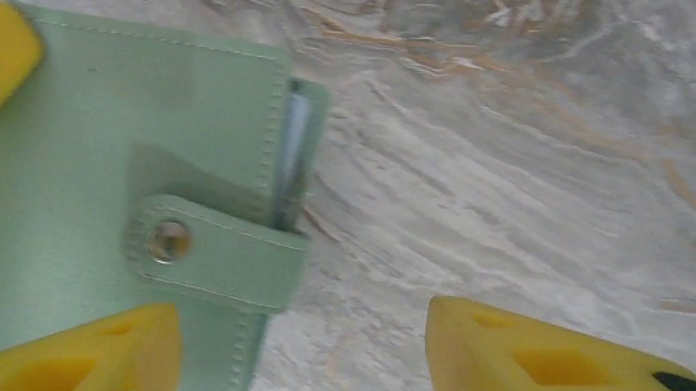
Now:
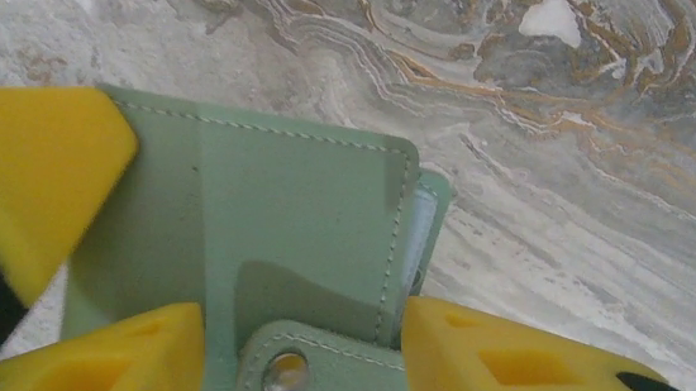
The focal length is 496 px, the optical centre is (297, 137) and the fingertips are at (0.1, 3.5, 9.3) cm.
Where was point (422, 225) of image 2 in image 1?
[298, 124]
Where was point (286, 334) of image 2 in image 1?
[168, 206]
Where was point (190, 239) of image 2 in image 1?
[87, 128]
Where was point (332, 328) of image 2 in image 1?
[211, 204]
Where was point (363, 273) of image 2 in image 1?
[241, 161]
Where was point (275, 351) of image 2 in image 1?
[158, 219]
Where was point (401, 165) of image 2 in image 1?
[274, 69]
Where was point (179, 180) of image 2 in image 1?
[79, 81]
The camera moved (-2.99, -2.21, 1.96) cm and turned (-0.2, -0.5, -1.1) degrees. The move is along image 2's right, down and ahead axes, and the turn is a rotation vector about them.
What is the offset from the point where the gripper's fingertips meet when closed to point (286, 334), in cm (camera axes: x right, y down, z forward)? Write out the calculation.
Same point in image 1: (168, 206)
Lens distortion: small
With the camera's turn undone = (168, 206) rotated by (0.2, 0.5, 1.1) degrees = (171, 202)
Shift in y = 202 − 334 = -132 px
Pixels from centre = 202 − 137 = 65 px
Depth = (focal length × move down − pixels from centre × move ahead) / shift = (496 × (-2.21) − 65 × 1.96) / (-132) = (-1096.16 − 127.4) / (-132) = -1223.56 / (-132) = 9.3 cm
Right of the camera = (x − centre x) × depth / focal length = (286 − 297) × 9.3 / 496 = -0.2 cm
Down from the camera = (y − centre y) × depth / focal length = (334 − 137) × 9.3 / 496 = 3.7 cm
From the fingertips = (right, down, depth) − fingertips = (-0.2, 3.7, 9.3) − (0.1, 3.5, 9.3) = (-0.3, 0.2, 0.0) cm
Would closing now pinch that exact spot? yes
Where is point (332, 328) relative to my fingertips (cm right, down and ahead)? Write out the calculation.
Same point in image 1: (211, 204)
Lens distortion: small
With the camera's turn undone = (211, 204) rotated by (0.2, 0.5, 1.1) degrees = (214, 201)
Shift in y = 201 − 328 = -127 px
Pixels from centre = 201 − 137 = 64 px
Depth = (focal length × move down − pixels from centre × move ahead) / shift = (496 × (-2.21) − 64 × 1.96) / (-127) = (-1096.16 − 125.44) / (-127) = -1221.6 / (-127) = 9.6 cm
Right of the camera = (x − centre x) × depth / focal length = (332 − 297) × 9.6 / 496 = 0.7 cm
Down from the camera = (y − centre y) × depth / focal length = (328 − 137) × 9.6 / 496 = 3.7 cm
From the fingertips = (right, down, depth) − fingertips = (0.7, 3.7, 9.6) − (0.1, 3.5, 9.3) = (0.6, 0.2, 0.3) cm
Would closing now pinch that exact spot? yes
